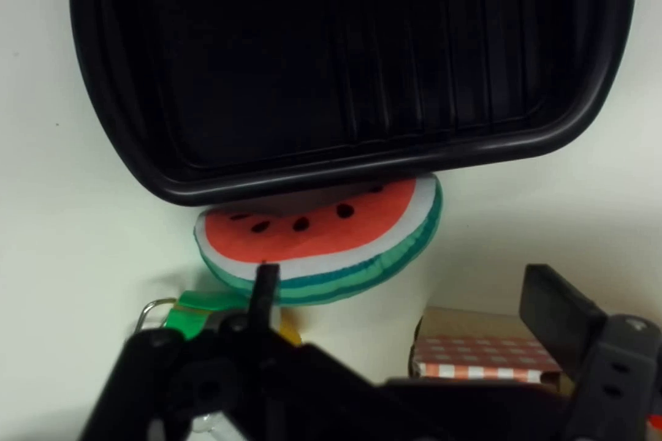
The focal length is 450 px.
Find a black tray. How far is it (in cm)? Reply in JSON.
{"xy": [263, 98], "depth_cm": 24.8}
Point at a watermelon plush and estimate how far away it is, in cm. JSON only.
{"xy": [342, 245], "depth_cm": 21.1}
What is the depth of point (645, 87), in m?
0.228
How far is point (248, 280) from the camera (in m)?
0.226
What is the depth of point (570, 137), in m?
0.207
